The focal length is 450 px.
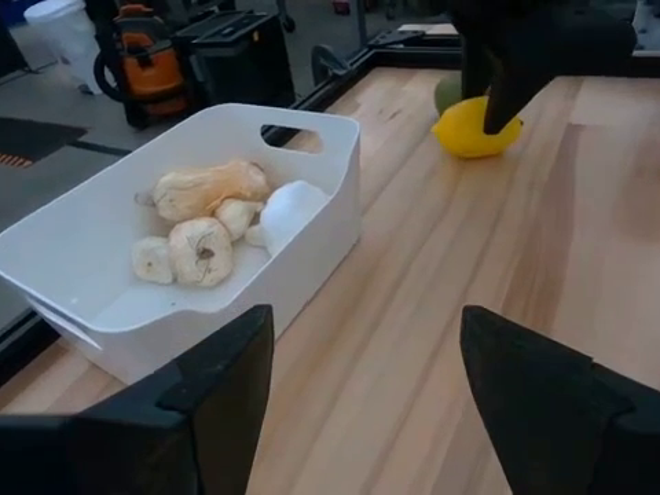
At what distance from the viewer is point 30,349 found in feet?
0.904

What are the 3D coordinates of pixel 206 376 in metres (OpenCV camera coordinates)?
(-0.019, 0.020, 0.069)

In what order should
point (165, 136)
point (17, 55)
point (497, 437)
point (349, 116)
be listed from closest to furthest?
1. point (497, 437)
2. point (165, 136)
3. point (349, 116)
4. point (17, 55)

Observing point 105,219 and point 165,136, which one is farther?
point 165,136

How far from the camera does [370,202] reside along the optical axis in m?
0.353

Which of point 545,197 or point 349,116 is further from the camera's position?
point 349,116

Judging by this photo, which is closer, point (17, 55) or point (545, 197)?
point (545, 197)

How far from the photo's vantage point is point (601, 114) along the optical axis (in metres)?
0.403

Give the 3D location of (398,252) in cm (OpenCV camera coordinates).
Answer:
(4.6, 0.3, 30.3)

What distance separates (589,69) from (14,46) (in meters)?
4.934

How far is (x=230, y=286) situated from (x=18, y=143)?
10.316 ft

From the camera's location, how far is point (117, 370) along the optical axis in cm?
22.8

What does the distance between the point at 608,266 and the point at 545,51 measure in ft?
0.428

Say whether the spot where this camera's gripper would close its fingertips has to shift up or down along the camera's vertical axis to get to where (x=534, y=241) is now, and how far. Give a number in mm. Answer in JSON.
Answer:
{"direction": "up", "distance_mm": 24}

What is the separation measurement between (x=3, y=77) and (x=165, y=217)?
4760 mm

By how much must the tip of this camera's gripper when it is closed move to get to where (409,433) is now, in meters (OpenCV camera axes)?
(0.026, 0.067, 0.097)

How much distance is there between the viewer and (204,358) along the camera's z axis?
0.076 meters

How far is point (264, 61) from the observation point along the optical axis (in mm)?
2221

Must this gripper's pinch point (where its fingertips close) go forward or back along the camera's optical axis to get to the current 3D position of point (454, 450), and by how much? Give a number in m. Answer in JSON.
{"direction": "forward", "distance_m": 0.089}

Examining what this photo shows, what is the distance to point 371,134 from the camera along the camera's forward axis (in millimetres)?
442

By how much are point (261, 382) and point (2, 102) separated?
4392 mm

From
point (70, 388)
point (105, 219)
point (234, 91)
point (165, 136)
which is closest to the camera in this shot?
point (70, 388)

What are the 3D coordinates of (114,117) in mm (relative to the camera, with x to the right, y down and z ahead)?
(-1385, -836, 2868)

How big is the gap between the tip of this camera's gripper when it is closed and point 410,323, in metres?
0.152

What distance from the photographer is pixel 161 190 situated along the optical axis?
0.297 m

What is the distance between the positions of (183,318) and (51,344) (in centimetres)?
15.8

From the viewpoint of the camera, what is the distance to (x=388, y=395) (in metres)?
0.224
